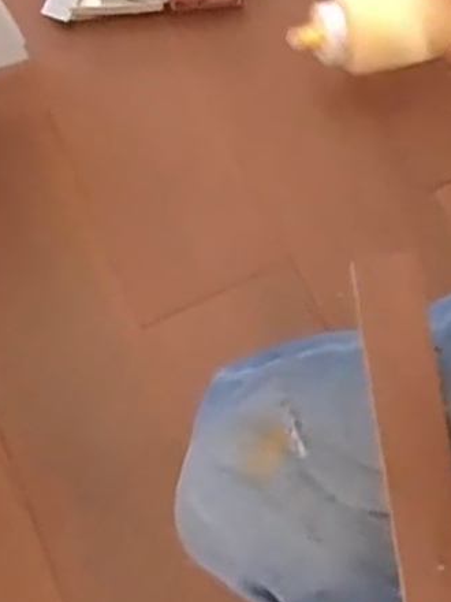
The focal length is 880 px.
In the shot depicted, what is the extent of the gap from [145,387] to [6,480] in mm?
115

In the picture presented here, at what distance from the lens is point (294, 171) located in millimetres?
671

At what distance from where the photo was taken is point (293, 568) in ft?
1.517

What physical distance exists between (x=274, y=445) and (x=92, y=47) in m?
0.391

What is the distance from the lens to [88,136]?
26.97 inches

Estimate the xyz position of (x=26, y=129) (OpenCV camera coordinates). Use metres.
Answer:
(-0.154, -0.135, 0.693)

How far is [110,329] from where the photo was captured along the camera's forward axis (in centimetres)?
67.0

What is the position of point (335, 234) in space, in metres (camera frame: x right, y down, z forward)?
(0.086, -0.052, 0.671)

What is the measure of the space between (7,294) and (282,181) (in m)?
0.224

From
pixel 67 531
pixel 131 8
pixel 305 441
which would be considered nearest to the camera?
pixel 305 441

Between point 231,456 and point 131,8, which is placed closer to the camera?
point 231,456

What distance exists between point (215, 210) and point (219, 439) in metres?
0.236

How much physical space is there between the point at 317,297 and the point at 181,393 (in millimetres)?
125

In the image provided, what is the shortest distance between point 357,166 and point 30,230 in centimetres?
25.5

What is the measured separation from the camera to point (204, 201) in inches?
26.65

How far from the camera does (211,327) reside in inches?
26.47

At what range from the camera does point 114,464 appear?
646 millimetres

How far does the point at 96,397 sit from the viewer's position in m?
0.659

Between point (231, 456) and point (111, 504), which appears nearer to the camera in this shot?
point (231, 456)

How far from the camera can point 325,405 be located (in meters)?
0.470

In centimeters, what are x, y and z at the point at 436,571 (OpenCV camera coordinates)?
(9.9, 12.5, 40.7)

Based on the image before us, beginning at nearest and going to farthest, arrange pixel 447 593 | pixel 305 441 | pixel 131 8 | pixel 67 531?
1. pixel 447 593
2. pixel 305 441
3. pixel 67 531
4. pixel 131 8
